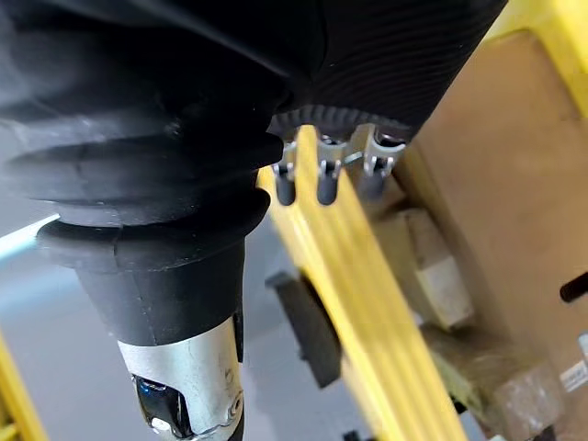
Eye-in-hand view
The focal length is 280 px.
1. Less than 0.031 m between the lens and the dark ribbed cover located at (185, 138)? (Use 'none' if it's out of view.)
no
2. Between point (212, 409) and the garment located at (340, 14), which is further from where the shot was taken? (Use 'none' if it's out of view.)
none
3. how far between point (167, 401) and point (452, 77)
approx. 0.136 m
